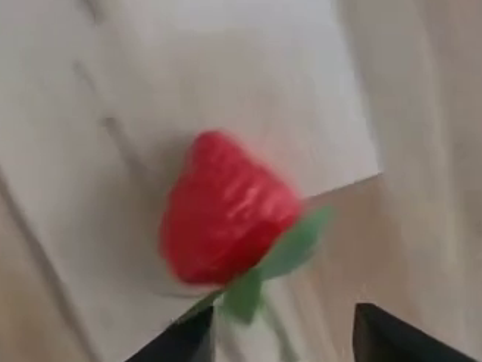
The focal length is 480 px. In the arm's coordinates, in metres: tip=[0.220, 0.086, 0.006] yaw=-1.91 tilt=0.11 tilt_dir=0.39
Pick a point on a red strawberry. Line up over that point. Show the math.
Red strawberry: at (234, 206)
Spot straight below the gripper: (292, 292)
Gap right in the image ≈ -0.013 m
Gap up in the image ≈ 0.026 m
Image right, in the arm's axes = (cos(yaw), sin(yaw)) = (cos(-1.91), sin(-1.91)) = (-0.333, -0.943)
Image up, in the arm's axes = (-sin(yaw), cos(yaw)) = (0.943, -0.333)
Move = gap right × image right + gap up × image up = -0.013 × (-0.333, -0.943) + 0.026 × (0.943, -0.333) = (0.029, 0.004) m
Target = tip + move = (0.220, 0.086) + (0.029, 0.004) = (0.249, 0.090) m
Length of the move = √(0.029² + 0.004²) = 0.029 m
Lined up already (within 0.02 m)? 0.029 ≥ 0.02, so no
